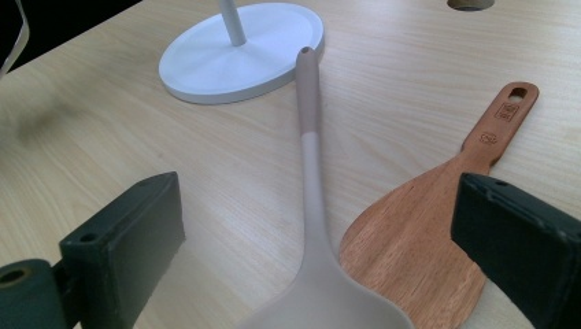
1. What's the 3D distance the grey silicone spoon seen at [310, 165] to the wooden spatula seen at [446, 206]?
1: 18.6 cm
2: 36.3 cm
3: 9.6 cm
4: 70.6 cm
3: 9.6 cm
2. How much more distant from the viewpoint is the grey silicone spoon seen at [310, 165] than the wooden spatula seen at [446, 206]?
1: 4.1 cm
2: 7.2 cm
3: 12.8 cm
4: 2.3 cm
1: 4.1 cm
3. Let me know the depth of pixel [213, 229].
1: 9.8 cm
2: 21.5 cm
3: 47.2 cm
2: 21.5 cm
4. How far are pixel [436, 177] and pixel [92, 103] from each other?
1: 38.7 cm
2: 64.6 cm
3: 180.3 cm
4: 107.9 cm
1: 38.7 cm
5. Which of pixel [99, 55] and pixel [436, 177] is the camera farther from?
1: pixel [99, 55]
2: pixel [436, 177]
1: pixel [99, 55]
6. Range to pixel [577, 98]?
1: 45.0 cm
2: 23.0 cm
2: 23.0 cm
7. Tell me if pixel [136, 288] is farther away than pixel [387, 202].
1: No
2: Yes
1: No
